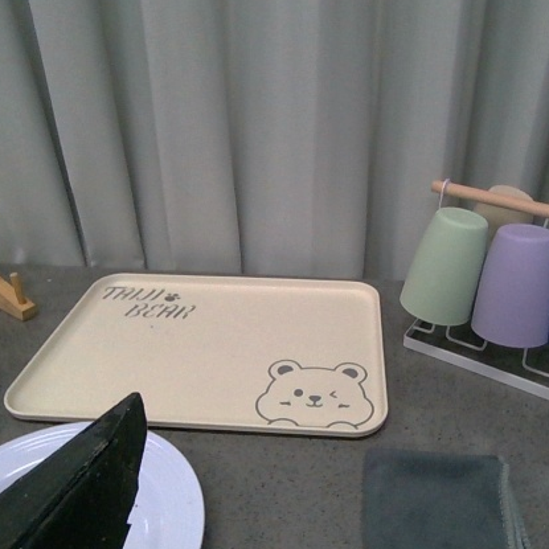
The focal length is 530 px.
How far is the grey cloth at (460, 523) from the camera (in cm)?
40.6
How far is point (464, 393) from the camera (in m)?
0.544
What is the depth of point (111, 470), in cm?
8.6
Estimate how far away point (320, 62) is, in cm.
60.2
